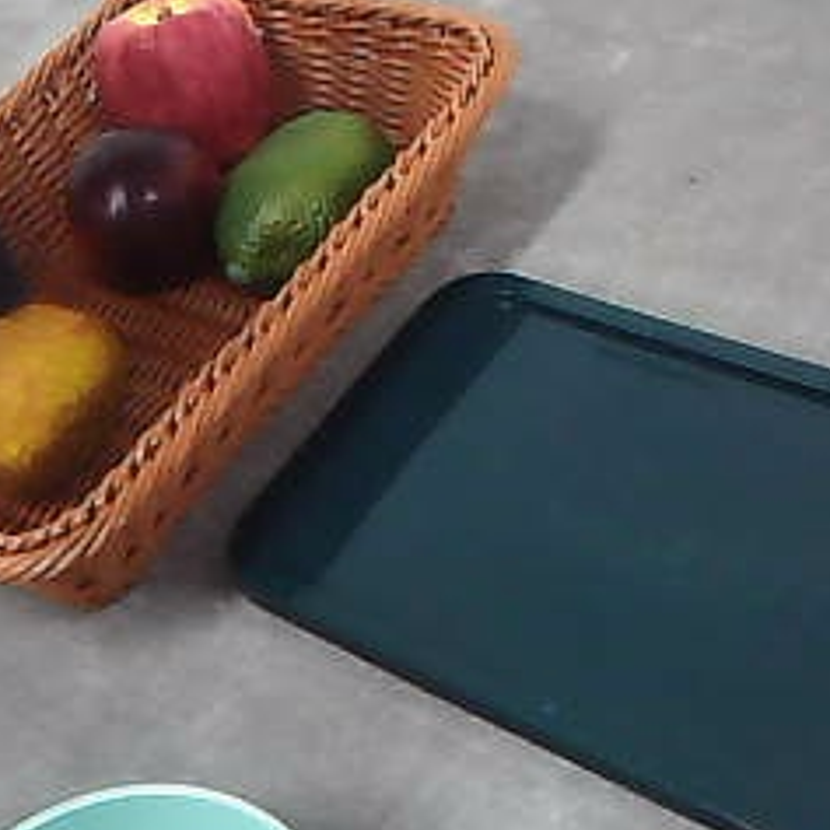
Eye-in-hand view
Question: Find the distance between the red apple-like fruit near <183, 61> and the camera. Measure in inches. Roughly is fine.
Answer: Approximately 24 in.

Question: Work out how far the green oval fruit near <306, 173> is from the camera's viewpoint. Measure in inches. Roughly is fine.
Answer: Approximately 22 in.

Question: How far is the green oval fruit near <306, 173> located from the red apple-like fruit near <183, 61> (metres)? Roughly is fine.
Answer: Approximately 0.08 m.

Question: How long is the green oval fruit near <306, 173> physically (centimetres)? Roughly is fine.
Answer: Approximately 7 cm.

